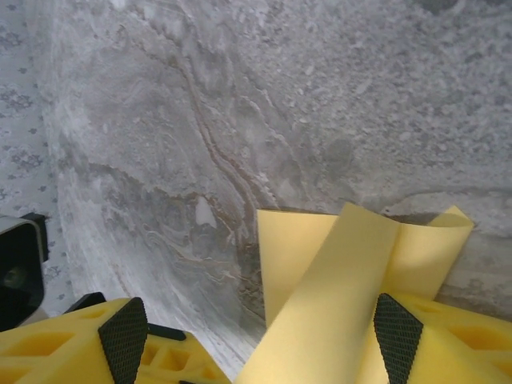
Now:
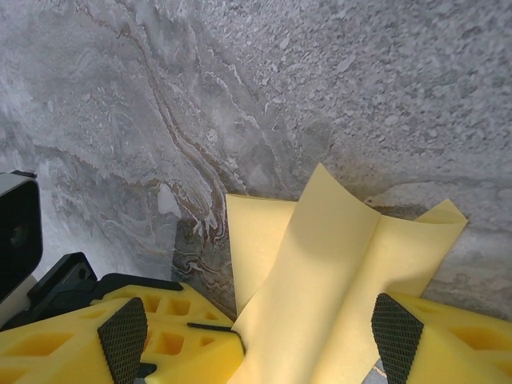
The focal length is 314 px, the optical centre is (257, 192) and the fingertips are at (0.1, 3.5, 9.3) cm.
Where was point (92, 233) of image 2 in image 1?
[135, 243]
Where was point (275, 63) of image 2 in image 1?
[301, 87]
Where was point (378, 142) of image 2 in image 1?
[393, 156]
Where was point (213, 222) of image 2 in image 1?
[245, 231]
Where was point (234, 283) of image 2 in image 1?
[263, 290]
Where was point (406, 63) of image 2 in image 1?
[417, 85]
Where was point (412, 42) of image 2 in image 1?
[421, 67]
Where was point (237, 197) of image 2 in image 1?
[266, 211]
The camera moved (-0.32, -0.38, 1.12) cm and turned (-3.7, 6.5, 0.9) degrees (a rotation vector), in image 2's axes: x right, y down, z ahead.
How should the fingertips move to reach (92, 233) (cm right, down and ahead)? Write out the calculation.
Match in image 1: (135, 243)
Lens distortion: small
Without the rotation = (135, 243) rotated by (3.7, -6.5, -0.9) degrees = (94, 227)
Parallax in y = 227 - 233 = -6 px, too small to triangulate
Depth ≈ 25.7 cm
Right of the camera = (x - centre x) * depth / focal length = (92 - 257) * 25.7 / 314 = -13.5 cm
Down from the camera = (y - centre y) * depth / focal length = (233 - 192) * 25.7 / 314 = 3.4 cm
From the fingertips = (right, down, depth) - fingertips = (-13.5, 3.4, 25.7) - (0.1, 3.5, 9.3) = (-13.6, -0.1, 16.4) cm
Between the fingers? no
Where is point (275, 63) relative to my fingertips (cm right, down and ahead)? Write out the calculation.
Match in image 1: (301, 87)
Lens distortion: small
Without the rotation = (301, 87) rotated by (3.7, -6.5, -0.9) degrees = (264, 65)
Parallax in x = 264 - 275 = -11 px
Pixels from centre = 264 - 257 = 7 px
Depth = (focal length * move right - pixels from centre * move ahead) / parallax = (314 * (-0.32) - 7 * 1.12) / (-11) = (-100.48 - 7.84) / (-11) = -108.32 / (-11) = 9.8 cm
Right of the camera = (x - centre x) * depth / focal length = (275 - 257) * 9.8 / 314 = 0.6 cm
Down from the camera = (y - centre y) * depth / focal length = (63 - 192) * 9.8 / 314 = -4.0 cm
From the fingertips = (right, down, depth) - fingertips = (0.6, -4.0, 9.8) - (0.1, 3.5, 9.3) = (0.5, -7.5, 0.5) cm
Between the fingers? no
